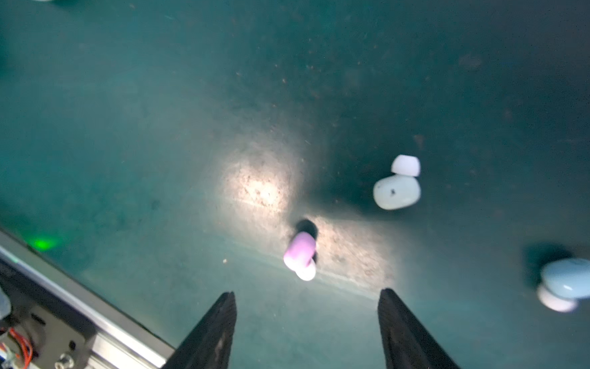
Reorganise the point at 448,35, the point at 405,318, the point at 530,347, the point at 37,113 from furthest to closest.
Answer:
the point at 37,113, the point at 530,347, the point at 448,35, the point at 405,318

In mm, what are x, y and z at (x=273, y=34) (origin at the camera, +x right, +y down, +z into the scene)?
(-11, -73, 116)

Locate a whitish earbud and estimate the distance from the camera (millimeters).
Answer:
[397,191], 112 millimeters

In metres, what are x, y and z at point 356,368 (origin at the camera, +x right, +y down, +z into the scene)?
(0.042, 0.117, 0.156)

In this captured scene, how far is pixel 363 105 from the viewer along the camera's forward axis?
0.116 meters

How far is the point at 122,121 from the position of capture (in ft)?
0.475

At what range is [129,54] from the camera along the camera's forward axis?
13.3cm

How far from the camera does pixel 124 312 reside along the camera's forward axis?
18.8cm

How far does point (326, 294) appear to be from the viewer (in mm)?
147

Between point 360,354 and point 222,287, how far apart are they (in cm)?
10.2

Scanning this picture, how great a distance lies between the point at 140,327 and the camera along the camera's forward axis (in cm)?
18.8

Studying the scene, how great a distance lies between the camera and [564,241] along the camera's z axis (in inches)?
4.46

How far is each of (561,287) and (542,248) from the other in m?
0.017

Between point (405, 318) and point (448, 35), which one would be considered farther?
point (448, 35)

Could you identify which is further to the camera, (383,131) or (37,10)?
(37,10)

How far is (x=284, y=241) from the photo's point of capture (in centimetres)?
14.3

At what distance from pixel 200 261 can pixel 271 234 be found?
0.187 ft

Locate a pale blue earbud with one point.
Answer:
(575,279)

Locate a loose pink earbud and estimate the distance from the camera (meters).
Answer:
(300, 255), 0.129 meters

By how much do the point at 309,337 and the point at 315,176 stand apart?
106 millimetres
